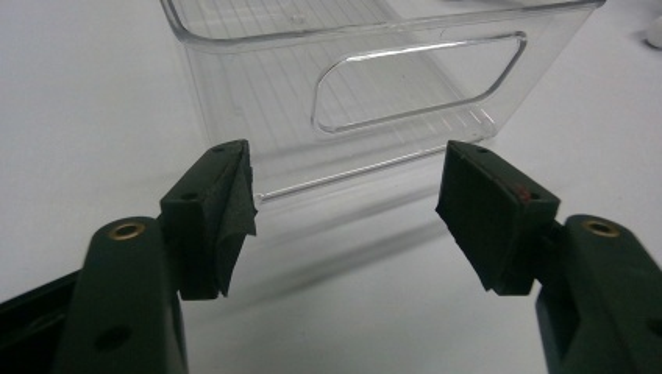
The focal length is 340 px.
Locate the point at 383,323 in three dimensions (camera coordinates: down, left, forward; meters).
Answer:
(0.051, -0.020, 0.128)

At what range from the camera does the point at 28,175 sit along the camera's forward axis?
14.0 cm

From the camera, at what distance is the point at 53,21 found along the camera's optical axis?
0.640 feet

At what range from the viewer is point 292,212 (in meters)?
0.148

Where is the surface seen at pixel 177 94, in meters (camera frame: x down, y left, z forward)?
(-0.049, 0.081, 0.177)

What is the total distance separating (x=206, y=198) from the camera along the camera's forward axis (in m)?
0.073

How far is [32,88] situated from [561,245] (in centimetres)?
22.7

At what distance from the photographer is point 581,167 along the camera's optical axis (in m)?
0.190

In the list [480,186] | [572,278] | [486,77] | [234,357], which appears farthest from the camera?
[486,77]

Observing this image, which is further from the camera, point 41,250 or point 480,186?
point 41,250

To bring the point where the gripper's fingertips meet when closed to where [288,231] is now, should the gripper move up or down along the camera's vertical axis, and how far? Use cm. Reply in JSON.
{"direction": "down", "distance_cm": 2.3}

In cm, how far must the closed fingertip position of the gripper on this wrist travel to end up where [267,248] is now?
5.2

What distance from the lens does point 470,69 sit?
22.5 centimetres

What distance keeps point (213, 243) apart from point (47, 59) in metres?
0.179

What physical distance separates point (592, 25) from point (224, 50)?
1.116ft

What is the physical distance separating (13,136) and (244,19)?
0.459 feet

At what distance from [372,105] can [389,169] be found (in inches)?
1.74

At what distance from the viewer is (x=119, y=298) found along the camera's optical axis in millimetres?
55

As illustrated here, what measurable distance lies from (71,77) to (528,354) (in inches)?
9.71

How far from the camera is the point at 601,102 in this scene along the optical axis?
22.7cm

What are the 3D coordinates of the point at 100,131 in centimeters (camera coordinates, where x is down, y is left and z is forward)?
(-2.6, 10.8, 15.7)

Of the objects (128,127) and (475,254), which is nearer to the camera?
(475,254)

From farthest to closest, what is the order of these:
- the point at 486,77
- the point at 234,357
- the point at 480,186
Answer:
1. the point at 486,77
2. the point at 234,357
3. the point at 480,186

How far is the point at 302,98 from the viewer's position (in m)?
0.110

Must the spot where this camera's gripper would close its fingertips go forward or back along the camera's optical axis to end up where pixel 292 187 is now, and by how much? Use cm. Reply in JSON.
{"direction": "forward", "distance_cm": 4.6}

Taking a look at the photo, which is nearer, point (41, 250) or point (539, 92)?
point (41, 250)

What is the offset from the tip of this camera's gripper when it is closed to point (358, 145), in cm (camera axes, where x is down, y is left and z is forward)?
(-1.7, -0.9, 6.6)
